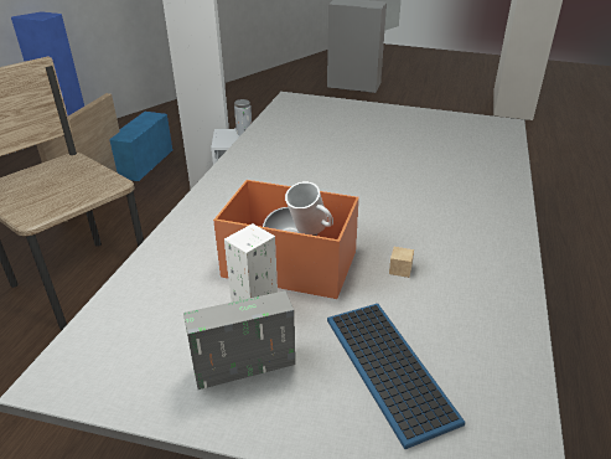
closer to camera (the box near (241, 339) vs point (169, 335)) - The box near (241, 339).
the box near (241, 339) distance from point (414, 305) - 0.4m.
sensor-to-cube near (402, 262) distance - 1.3m.
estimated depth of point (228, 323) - 1.0m.
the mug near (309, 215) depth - 1.3m.
